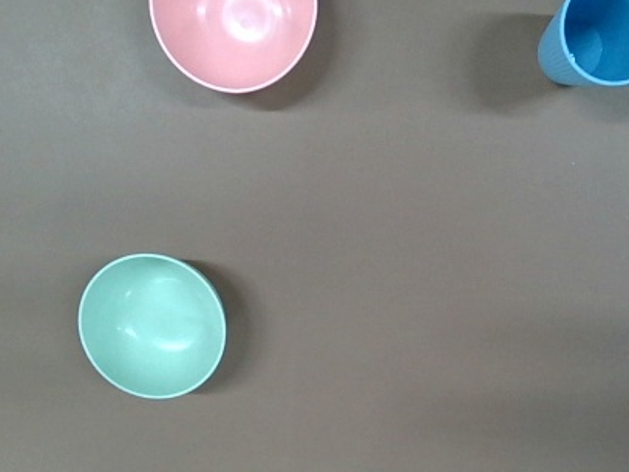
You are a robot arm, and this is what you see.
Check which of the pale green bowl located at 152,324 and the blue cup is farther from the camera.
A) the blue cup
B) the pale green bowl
B) the pale green bowl
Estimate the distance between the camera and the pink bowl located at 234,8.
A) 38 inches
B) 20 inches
B) 20 inches
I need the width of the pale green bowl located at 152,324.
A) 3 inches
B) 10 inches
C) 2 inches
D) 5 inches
D) 5 inches
